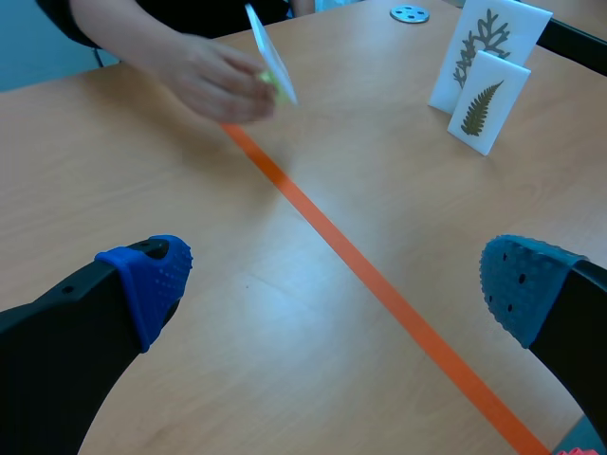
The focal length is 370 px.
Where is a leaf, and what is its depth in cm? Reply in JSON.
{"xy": [472, 123], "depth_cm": 46.0}
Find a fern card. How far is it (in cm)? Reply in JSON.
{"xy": [496, 81], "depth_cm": 41.6}
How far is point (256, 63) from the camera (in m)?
0.379
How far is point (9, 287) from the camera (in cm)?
32.2
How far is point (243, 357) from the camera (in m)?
0.296
